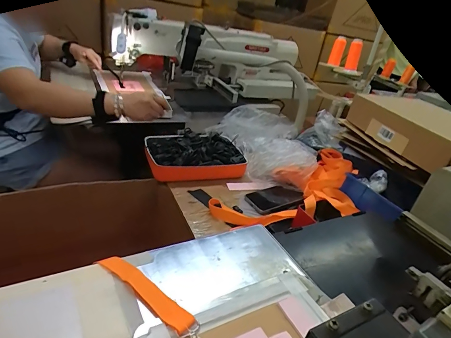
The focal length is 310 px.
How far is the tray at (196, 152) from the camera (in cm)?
86.3
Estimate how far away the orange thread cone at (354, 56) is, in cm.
117.8
